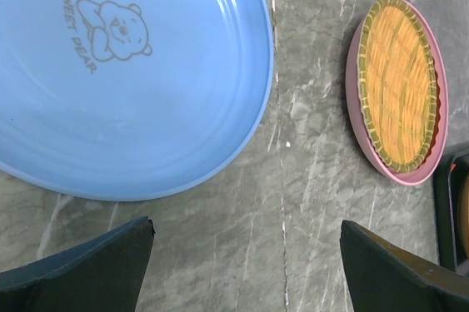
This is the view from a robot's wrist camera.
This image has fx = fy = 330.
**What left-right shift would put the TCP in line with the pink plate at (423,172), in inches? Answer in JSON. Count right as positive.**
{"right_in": 7.6}

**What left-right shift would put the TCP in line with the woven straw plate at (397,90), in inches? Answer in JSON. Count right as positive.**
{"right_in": 6.2}

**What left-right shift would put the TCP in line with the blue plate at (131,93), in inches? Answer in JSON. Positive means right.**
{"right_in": -2.8}

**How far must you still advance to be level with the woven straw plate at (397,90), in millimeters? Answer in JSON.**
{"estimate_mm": 233}

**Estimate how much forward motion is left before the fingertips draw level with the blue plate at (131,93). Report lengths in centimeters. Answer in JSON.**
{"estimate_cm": 8.2}

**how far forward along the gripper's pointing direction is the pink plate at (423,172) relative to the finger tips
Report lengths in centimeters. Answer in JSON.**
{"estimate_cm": 17.2}

